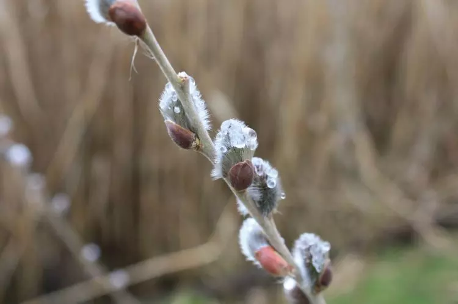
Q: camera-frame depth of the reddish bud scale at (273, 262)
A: 16.3 cm
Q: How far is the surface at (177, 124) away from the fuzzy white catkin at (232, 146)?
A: 1.3 cm
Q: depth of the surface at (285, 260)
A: 16.3 cm
